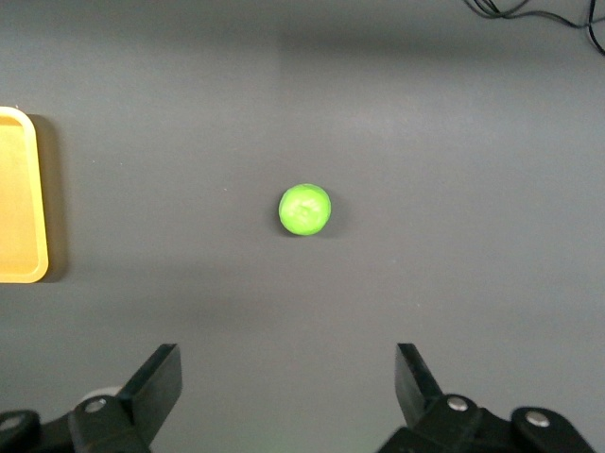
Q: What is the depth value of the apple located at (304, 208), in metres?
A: Approximately 0.505 m.
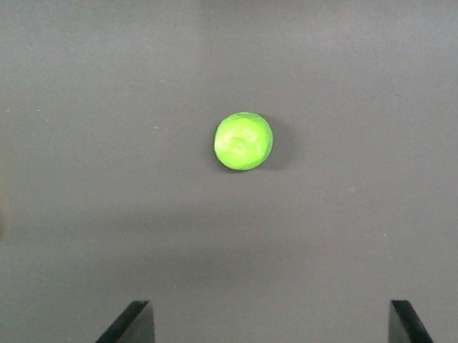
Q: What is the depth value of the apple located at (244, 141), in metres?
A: Approximately 0.496 m.
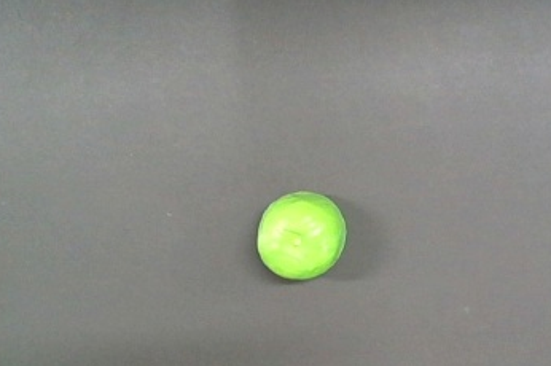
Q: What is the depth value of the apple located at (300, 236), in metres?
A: Approximately 0.503 m.
